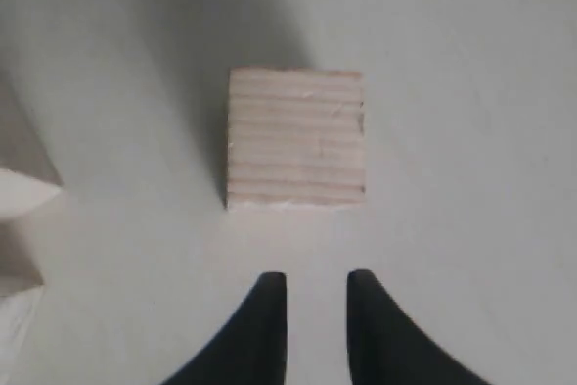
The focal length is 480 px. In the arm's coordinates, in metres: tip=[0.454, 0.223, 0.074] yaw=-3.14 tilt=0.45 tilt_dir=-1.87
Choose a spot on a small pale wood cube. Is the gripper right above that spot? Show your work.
Small pale wood cube: pixel (296, 138)
Going straight down, the gripper lands at: (279, 264)
Gap right in the image ≈ 0.000 m
Gap up in the image ≈ 0.050 m
Image right, in the arm's axes = (cos(yaw), sin(yaw)) = (cos(-3.14), sin(-3.14)) = (-1.000, -0.002)
Image up, in the arm's axes = (-sin(yaw), cos(yaw)) = (0.002, -1.000)
Move = gap right · image right + gap up · image up = 0.000 · (-1.000, -0.002) + 0.050 · (0.002, -1.000) = (0.000, -0.050) m
Goal = tip + move = (0.454, 0.223) + (0.000, -0.050) = (0.454, 0.173) m
Length of the move = √(0.000² + (-0.050)²) = 0.050 m
Lined up (within 0.02 m)? 0.050 ≥ 0.02, so no
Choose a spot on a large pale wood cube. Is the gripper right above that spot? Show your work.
Large pale wood cube: pixel (29, 177)
Going straight down, the gripper lands at: (279, 264)
Gap right in the image ≈ -0.090 m
Gap up in the image ≈ 0.034 m
Image right, in the arm's axes = (cos(yaw), sin(yaw)) = (cos(-3.14), sin(-3.14)) = (-1.000, -0.002)
Image up, in the arm's axes = (-sin(yaw), cos(yaw)) = (0.002, -1.000)
Move = gap right · image right + gap up · image up = -0.090 · (-1.000, -0.002) + 0.034 · (0.002, -1.000) = (0.090, -0.034) m
Goal = tip + move = (0.454, 0.223) + (0.090, -0.034) = (0.544, 0.189) m
Length of the move = √(0.090² + (-0.034)²) = 0.096 m
Lined up (within 0.02 m)? 0.096 ≥ 0.02, so no
